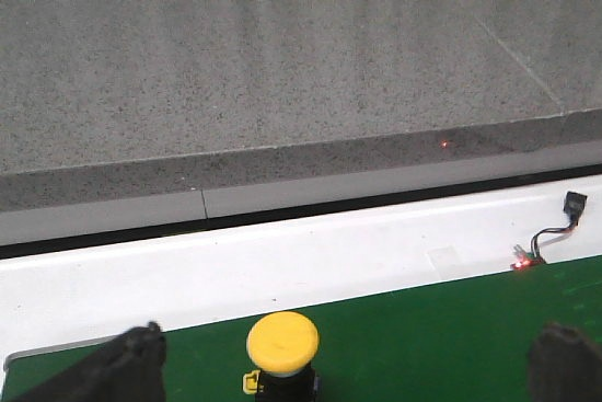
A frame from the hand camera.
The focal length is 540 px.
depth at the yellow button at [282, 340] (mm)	275
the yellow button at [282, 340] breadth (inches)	1.4
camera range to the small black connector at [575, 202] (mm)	587
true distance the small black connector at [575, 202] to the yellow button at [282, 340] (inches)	16.8
